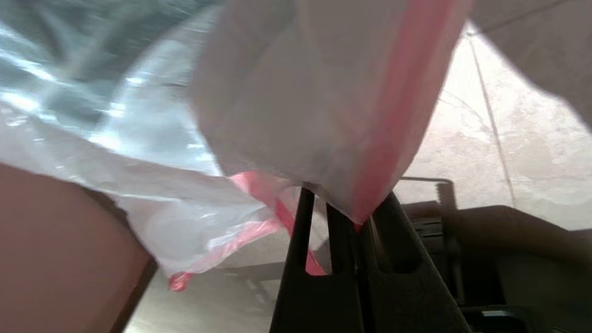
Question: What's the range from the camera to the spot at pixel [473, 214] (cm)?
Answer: Approximately 55.8 cm

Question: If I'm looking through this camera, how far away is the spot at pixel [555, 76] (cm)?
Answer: Approximately 40.5 cm

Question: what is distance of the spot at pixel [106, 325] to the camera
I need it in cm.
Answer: Approximately 62.1 cm

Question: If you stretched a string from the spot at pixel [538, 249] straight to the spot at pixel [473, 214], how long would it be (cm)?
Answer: Approximately 13.0 cm

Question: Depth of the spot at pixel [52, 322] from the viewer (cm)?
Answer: Approximately 55.3 cm

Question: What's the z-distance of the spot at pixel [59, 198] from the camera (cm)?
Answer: Approximately 60.0 cm

